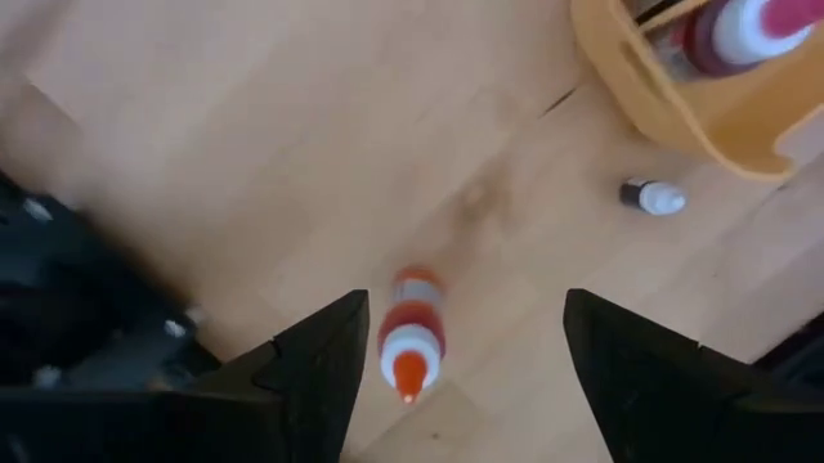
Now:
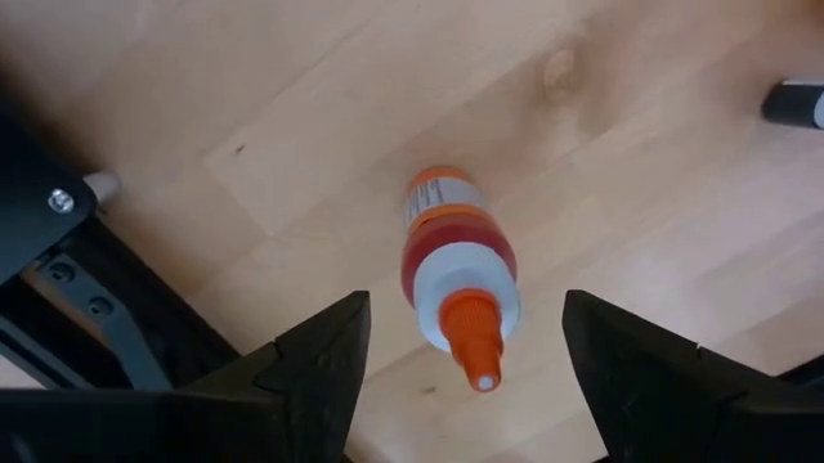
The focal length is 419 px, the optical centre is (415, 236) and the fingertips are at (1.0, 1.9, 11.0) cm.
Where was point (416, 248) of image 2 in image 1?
[386, 329]
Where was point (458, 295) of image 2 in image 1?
[404, 354]
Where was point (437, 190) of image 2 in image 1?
[402, 289]
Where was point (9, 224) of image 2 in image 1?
[141, 348]
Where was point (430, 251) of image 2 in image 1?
[391, 330]
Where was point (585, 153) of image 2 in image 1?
[508, 244]
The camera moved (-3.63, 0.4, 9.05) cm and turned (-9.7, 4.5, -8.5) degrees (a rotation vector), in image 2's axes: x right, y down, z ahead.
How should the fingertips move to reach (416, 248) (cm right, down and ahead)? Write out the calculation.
Same point in image 1: (386, 329)
Lens distortion: small
Without the rotation = (386, 329) rotated by (9.7, -4.5, 8.5) degrees = (346, 250)
Shift in x = 346 - 416 = -70 px
Pixels from centre = 346 - 415 = -69 px
Depth = (focal length × move right - pixels from centre × move ahead) / shift = (419 × (-3.63) - (-69) × 9.05) / (-70) = (-1520.97 - (-624.45)) / (-70) = -896.52 / (-70) = 12.8 cm
Right of the camera = (x - centre x) × depth / focal length = (416 - 415) × 12.8 / 419 = 0.0 cm
Down from the camera = (y - centre y) × depth / focal length = (248 - 236) × 12.8 / 419 = 0.4 cm
From the fingertips = (right, down, depth) - fingertips = (0.0, 0.4, 12.8) - (1.0, 1.9, 11.0) = (-1.0, -1.5, 1.8) cm
Would the fingertips close on that exact spot? no
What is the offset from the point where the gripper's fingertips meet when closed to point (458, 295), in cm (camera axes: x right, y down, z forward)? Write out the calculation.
Same point in image 1: (404, 354)
Lens distortion: small
Without the rotation = (404, 354) rotated by (9.7, -4.5, 8.5) degrees = (360, 276)
Shift in x = 360 - 458 = -98 px
Pixels from centre = 360 - 415 = -55 px
Depth = (focal length × move right - pixels from centre × move ahead) / shift = (419 × (-3.63) - (-55) × 9.05) / (-98) = (-1520.97 - (-497.75)) / (-98) = -1023.22 / (-98) = 10.4 cm
Right of the camera = (x - centre x) × depth / focal length = (458 - 415) × 10.4 / 419 = 1.1 cm
Down from the camera = (y - centre y) × depth / focal length = (295 - 236) × 10.4 / 419 = 1.5 cm
From the fingertips = (right, down, depth) - fingertips = (1.1, 1.5, 10.4) - (1.0, 1.9, 11.0) = (0.1, -0.4, -0.6) cm
Would the fingertips close on that exact spot? yes
